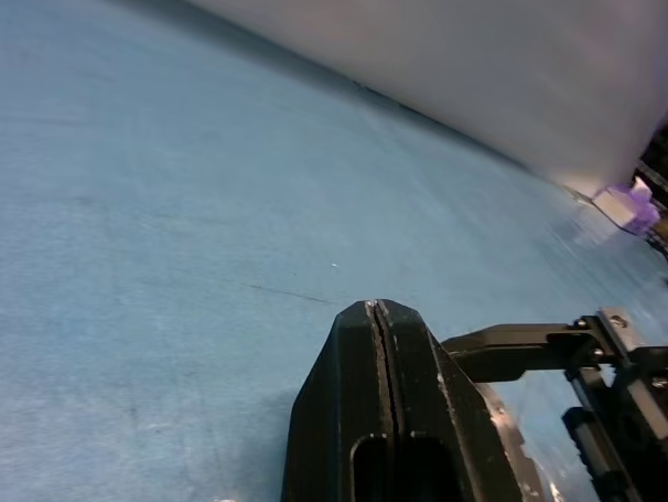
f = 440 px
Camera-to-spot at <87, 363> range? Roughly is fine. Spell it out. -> sixteen centimetres
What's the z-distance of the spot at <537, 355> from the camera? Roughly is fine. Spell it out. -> seventeen centimetres
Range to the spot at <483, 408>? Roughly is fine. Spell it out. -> seven centimetres
